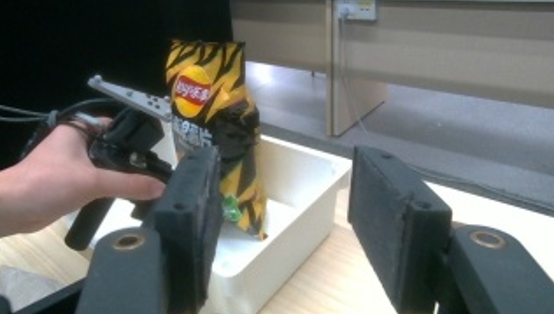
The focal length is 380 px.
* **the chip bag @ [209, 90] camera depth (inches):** 16
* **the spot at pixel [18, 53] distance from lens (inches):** 45
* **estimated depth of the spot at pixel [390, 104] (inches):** 90
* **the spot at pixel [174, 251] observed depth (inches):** 3
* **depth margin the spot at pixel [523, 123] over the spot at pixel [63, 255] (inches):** 61
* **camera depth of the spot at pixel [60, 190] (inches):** 11
